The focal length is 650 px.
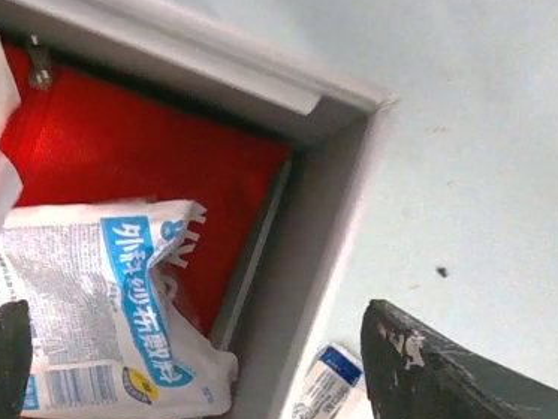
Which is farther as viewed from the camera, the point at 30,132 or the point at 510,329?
the point at 510,329

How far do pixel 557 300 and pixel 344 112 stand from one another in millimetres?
193

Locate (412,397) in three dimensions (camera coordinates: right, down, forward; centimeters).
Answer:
(2.3, 3.3, 11.5)

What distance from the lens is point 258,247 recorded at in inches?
10.99

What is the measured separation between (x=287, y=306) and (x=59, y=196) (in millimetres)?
102

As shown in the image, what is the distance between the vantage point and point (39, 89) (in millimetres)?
250

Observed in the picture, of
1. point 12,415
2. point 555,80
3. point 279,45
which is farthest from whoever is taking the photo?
point 555,80

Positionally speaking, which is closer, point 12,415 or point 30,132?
point 12,415

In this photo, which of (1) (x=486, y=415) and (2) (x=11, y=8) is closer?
(1) (x=486, y=415)

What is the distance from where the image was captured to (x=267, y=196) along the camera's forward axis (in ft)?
0.932

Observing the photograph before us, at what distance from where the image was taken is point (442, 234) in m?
0.338

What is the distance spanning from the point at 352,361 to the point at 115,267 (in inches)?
5.61

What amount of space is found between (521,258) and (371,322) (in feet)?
0.750

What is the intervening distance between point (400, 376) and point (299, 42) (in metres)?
0.235

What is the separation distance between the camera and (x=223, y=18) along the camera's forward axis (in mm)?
319

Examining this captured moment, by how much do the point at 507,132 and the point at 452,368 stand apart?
269 mm

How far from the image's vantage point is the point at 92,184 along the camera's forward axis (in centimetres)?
25.3

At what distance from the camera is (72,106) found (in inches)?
9.96

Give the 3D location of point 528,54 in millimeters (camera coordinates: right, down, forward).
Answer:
(127, -79, 352)

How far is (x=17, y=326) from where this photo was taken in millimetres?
131

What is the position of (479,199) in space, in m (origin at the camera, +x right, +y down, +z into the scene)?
(0.101, -0.005, 0.343)

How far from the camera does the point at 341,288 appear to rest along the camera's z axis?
32.6 centimetres

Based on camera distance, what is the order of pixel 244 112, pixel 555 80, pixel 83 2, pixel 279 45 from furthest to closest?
pixel 555 80
pixel 279 45
pixel 244 112
pixel 83 2
